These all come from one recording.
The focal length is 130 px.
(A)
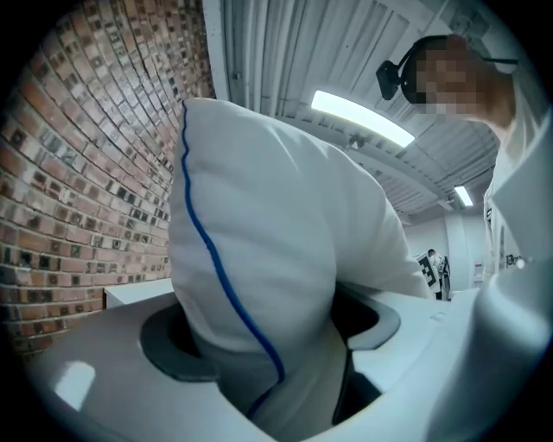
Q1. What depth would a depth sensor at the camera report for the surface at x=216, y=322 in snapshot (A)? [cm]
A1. 5.5 cm

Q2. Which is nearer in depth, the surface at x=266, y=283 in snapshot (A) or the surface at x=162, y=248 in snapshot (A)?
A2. The surface at x=266, y=283 in snapshot (A)

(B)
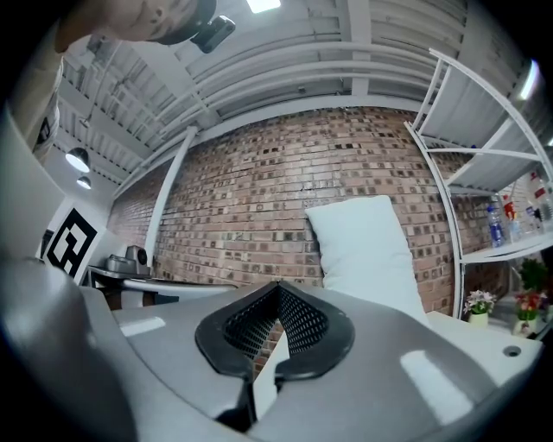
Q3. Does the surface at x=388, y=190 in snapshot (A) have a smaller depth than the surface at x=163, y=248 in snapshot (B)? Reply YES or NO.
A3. NO

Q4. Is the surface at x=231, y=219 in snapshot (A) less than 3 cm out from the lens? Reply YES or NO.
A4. NO

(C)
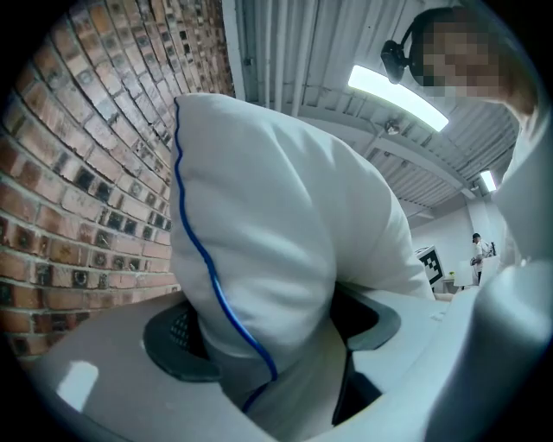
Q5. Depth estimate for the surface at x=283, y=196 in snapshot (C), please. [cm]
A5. 6.4 cm

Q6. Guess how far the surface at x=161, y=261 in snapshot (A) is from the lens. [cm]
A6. 73.8 cm

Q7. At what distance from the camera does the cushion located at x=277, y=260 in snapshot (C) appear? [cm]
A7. 5.9 cm

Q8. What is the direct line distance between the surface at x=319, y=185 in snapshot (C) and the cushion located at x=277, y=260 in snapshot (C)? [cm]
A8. 5.1 cm

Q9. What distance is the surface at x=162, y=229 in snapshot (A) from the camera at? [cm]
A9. 74.1 cm

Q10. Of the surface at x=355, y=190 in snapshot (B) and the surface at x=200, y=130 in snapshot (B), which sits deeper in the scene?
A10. The surface at x=200, y=130 in snapshot (B)

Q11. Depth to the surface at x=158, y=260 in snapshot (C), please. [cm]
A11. 43.2 cm

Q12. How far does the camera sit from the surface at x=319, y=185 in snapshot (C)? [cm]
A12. 7.7 cm

